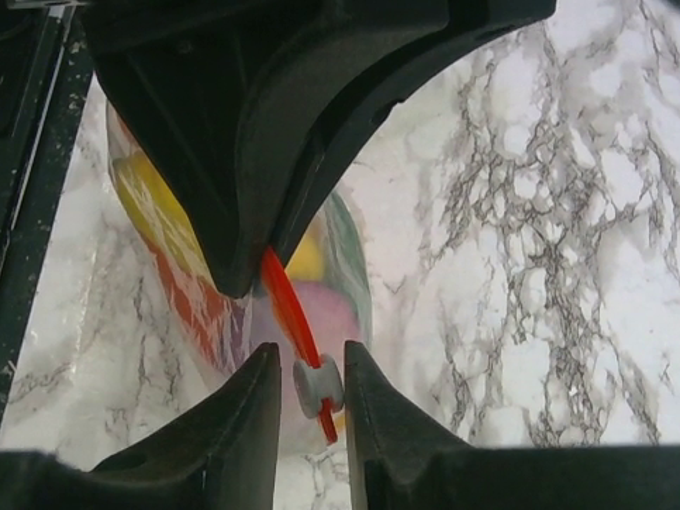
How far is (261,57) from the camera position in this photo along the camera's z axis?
0.326 ft

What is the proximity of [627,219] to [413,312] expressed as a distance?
22.1 cm

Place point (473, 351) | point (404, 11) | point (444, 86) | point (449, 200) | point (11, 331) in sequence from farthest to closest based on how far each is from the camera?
1. point (444, 86)
2. point (449, 200)
3. point (473, 351)
4. point (11, 331)
5. point (404, 11)

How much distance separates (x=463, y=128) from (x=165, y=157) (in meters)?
0.37

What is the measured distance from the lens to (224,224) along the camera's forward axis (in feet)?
0.50

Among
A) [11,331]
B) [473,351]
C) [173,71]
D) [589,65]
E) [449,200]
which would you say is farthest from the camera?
[589,65]

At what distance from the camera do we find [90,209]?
1.291ft

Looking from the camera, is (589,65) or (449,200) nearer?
(449,200)

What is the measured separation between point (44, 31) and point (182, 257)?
294 millimetres

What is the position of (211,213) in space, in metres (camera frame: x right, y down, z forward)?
(-0.036, -0.011, 0.155)

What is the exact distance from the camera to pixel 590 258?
18.33 inches

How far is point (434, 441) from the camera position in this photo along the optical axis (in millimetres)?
79

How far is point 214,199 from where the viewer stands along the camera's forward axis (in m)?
0.15

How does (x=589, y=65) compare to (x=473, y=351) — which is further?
(x=589, y=65)

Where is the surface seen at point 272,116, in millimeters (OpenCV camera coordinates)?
(-13, -26, 104)

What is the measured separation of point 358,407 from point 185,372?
0.30 meters

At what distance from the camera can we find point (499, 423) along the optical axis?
15.90 inches

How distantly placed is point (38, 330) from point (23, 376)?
3.1cm

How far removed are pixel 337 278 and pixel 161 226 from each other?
9.0 centimetres

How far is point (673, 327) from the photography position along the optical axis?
1.513ft

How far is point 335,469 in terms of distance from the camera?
370mm

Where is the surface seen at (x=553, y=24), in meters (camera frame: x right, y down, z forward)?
(0.206, -0.221, 0.541)

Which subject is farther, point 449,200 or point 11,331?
point 449,200
